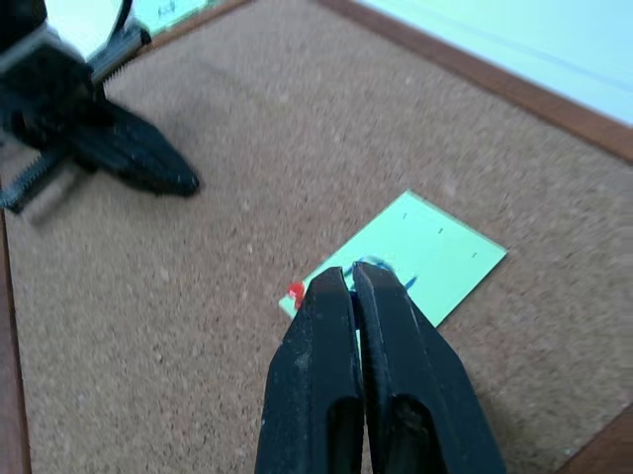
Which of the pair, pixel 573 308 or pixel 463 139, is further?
pixel 463 139

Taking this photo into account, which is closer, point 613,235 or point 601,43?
point 613,235

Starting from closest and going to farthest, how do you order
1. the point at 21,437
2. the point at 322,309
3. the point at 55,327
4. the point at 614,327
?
the point at 322,309
the point at 614,327
the point at 21,437
the point at 55,327

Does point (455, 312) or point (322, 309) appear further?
point (455, 312)

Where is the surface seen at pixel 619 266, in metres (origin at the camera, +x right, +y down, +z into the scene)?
(0.111, 0.010, 0.137)

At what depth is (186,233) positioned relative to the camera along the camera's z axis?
18.9cm

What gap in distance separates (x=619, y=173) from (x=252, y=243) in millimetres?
158

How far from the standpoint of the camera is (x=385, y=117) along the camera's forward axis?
0.207 m

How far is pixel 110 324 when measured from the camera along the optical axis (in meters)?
0.168

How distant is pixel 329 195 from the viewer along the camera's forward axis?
0.184 m

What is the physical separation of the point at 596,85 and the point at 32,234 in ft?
1.046

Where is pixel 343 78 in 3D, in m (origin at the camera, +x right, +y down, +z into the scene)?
(0.020, -0.097, 0.235)

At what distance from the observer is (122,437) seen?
0.455 feet

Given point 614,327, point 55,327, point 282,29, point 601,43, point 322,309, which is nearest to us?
point 322,309

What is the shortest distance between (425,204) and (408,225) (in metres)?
0.013

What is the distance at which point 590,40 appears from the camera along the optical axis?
225 millimetres

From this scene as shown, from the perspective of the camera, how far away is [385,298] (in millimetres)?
78

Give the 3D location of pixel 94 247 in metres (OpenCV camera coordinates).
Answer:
(-0.111, 0.005, 0.197)

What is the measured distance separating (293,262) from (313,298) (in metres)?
0.087

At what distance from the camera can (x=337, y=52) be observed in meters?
0.252

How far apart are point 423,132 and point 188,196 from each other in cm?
12.5

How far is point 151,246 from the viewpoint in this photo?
18.9 centimetres

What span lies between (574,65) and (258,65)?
19.1 centimetres
